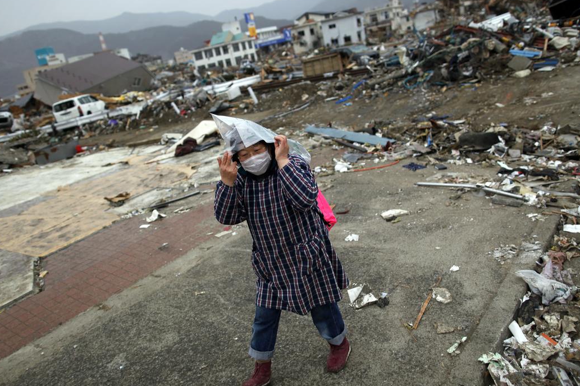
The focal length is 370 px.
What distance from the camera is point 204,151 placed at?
10373mm

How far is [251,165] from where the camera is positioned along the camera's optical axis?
203cm

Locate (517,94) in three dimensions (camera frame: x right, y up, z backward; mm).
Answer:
(5632, 2435, -9121)

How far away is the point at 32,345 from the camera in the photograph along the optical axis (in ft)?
11.5

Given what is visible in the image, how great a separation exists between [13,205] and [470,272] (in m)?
9.64

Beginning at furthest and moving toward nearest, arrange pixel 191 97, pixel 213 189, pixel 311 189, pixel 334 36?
pixel 334 36, pixel 191 97, pixel 213 189, pixel 311 189

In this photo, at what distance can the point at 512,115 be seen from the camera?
7.90 meters

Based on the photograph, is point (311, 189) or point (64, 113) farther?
point (64, 113)

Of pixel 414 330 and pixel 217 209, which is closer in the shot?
pixel 217 209

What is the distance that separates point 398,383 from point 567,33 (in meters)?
14.1

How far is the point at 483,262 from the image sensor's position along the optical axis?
11.1 ft

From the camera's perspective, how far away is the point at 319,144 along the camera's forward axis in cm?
880

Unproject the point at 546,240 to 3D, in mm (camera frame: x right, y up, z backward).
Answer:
(2401, -449, -3445)

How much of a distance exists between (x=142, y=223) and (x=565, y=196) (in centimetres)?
594

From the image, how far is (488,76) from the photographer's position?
35.7 ft

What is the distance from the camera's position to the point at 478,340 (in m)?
2.53

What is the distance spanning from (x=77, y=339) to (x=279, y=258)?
2504 millimetres

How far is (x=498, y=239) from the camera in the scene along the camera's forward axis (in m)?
3.68

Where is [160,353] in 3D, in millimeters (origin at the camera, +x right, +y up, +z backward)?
(-1072, -1325, -3044)

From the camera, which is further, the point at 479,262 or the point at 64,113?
the point at 64,113

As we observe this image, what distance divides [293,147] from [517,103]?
818 cm

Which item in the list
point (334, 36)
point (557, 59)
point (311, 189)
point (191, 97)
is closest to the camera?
point (311, 189)

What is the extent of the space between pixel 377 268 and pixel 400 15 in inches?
2932
